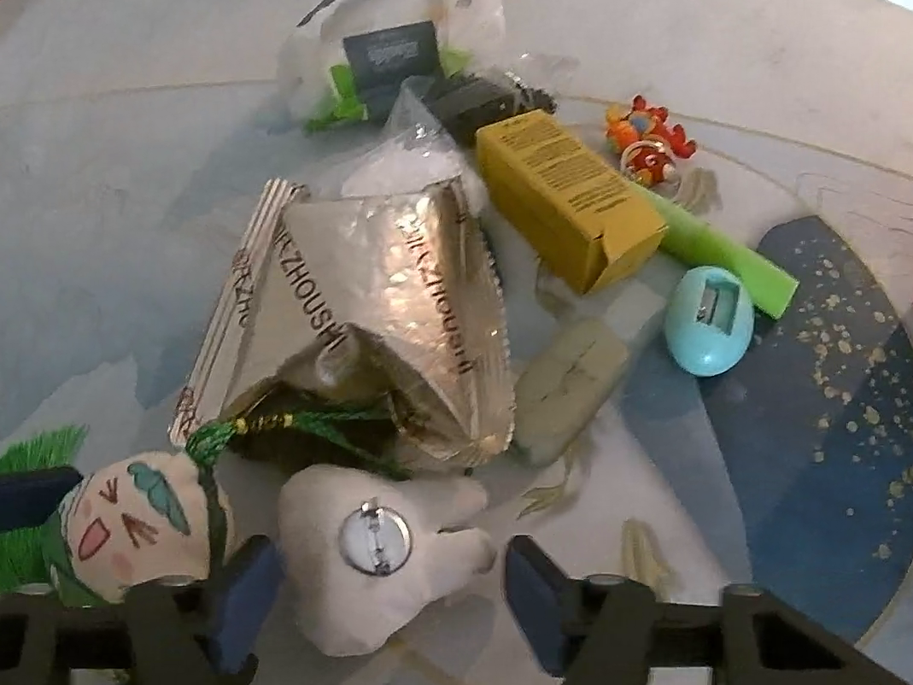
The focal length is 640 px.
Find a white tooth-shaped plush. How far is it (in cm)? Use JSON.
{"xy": [389, 563], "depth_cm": 13.7}
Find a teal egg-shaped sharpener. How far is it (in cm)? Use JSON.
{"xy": [713, 319], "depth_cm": 18.4}
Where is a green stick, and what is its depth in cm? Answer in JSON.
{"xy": [730, 255], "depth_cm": 20.2}
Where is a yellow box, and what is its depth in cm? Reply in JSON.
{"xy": [568, 196], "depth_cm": 20.2}
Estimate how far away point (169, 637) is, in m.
0.076
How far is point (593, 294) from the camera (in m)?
0.217
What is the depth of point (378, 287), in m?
0.170
